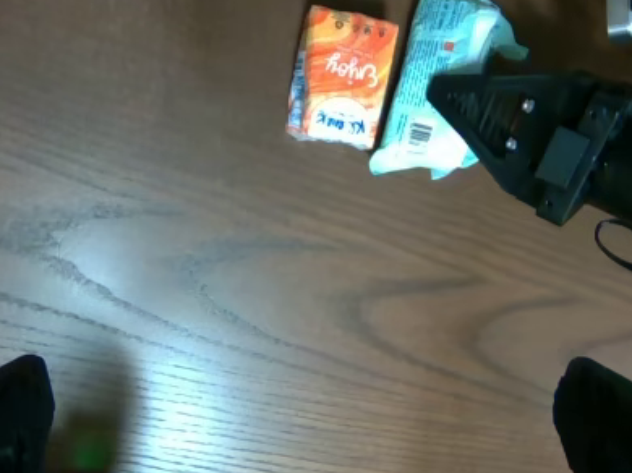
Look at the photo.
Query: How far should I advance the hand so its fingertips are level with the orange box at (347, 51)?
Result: The orange box at (347, 51): 9.2 in.
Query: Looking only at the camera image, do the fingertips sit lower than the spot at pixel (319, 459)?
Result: No.
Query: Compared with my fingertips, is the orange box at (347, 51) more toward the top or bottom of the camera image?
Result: The orange box at (347, 51) is closer to the top edge than the fingertips.
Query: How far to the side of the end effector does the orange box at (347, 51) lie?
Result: Probably 1.0 in right.
